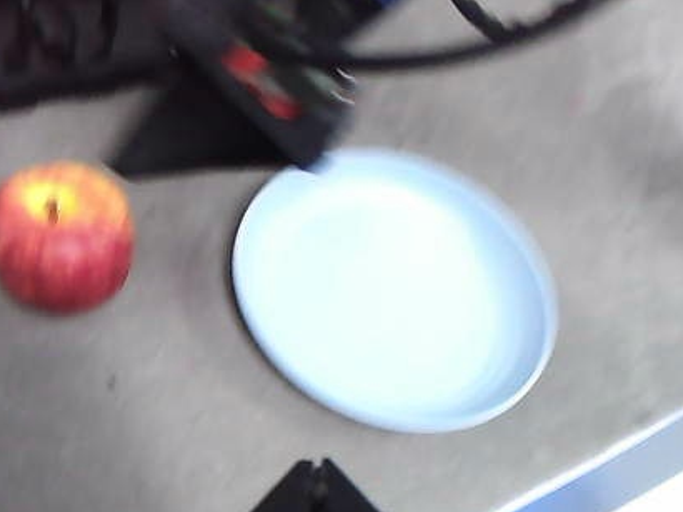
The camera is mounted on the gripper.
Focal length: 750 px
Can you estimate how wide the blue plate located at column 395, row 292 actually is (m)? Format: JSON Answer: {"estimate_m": 0.198}
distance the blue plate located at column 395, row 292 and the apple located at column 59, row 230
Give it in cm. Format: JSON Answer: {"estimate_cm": 20.2}
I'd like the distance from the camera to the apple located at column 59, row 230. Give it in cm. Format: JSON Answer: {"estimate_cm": 36.7}
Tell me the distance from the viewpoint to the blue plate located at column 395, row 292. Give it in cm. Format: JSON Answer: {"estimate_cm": 46.6}
